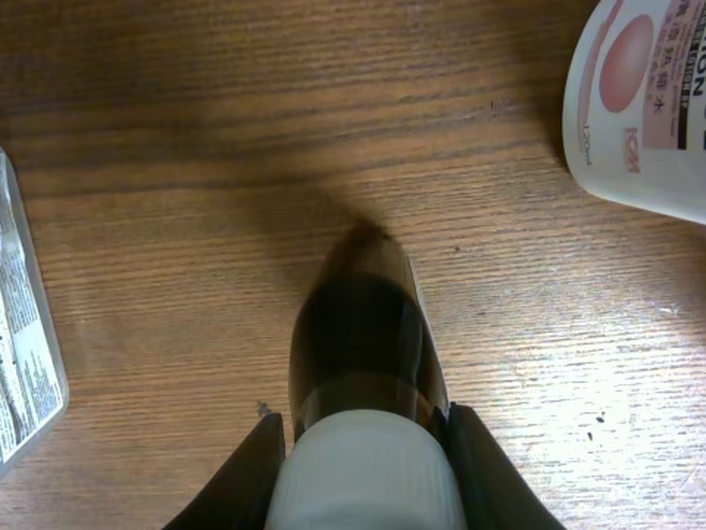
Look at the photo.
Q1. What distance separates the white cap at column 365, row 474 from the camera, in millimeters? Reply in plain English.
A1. The white cap at column 365, row 474 lies at roughly 66 millimeters from the camera.

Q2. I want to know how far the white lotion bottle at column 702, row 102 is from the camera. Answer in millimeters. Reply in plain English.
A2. The white lotion bottle at column 702, row 102 sits 87 millimeters from the camera.

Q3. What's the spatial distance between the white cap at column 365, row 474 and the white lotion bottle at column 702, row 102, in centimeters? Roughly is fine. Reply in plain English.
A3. The white cap at column 365, row 474 and the white lotion bottle at column 702, row 102 sit about 9 centimeters from each other.

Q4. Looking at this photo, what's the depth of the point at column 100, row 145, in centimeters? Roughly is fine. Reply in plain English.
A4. The depth of the point at column 100, row 145 is 16 centimeters.

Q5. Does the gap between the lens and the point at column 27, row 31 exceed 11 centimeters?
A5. yep

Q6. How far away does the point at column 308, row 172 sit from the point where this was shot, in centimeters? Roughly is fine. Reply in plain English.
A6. Measured from the camera, the point at column 308, row 172 is 16 centimeters away.

